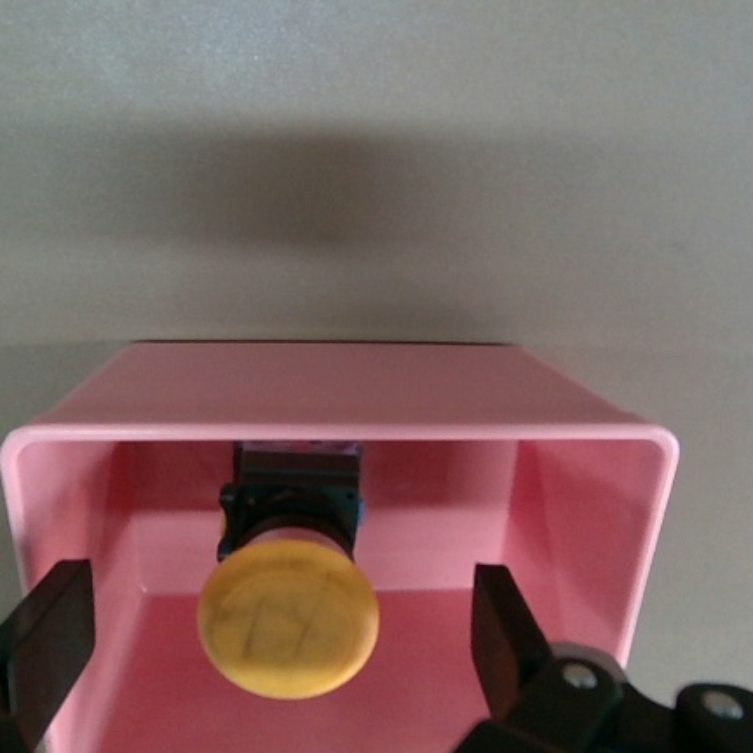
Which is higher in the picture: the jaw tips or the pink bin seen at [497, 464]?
In the picture, the pink bin seen at [497, 464] appears higher than the jaw tips.
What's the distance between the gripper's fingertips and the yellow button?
The straight-line distance between the gripper tips and the yellow button is 2.6 centimeters.
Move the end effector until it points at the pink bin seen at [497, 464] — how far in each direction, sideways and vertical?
The end effector points straight at the pink bin after shifting 6.5 centimeters right and 1.1 centimeters up.
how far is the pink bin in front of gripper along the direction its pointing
Looking down the gripper's axis, the fingertips are behind the pink bin by 6.0 centimeters.
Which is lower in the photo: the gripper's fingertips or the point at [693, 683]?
The point at [693, 683] is lower in the photo.
